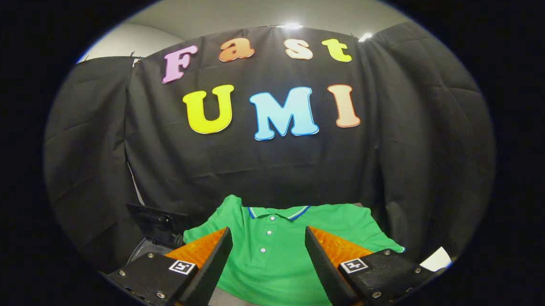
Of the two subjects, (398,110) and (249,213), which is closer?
(249,213)

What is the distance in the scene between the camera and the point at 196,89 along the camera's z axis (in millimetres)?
805

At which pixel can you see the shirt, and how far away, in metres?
(286,267), 0.174 metres

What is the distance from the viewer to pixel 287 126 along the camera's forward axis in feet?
2.709

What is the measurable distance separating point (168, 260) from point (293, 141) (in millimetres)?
812

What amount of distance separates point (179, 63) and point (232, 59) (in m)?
0.381

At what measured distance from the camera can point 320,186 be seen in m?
0.858

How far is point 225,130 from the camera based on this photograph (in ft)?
2.801

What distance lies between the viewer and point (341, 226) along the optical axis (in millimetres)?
256

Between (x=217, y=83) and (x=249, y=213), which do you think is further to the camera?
(x=217, y=83)

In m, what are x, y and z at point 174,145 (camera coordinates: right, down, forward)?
(-0.590, -0.065, 0.809)

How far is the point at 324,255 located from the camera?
0.267 feet

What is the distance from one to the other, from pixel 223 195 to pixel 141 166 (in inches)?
23.51

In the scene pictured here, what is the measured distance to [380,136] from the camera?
720 millimetres

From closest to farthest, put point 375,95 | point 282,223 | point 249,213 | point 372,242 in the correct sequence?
point 372,242
point 282,223
point 249,213
point 375,95

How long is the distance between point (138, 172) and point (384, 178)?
4.878ft

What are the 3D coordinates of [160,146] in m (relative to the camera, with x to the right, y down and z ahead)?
(-0.690, -0.060, 0.786)

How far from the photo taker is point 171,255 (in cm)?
6.6
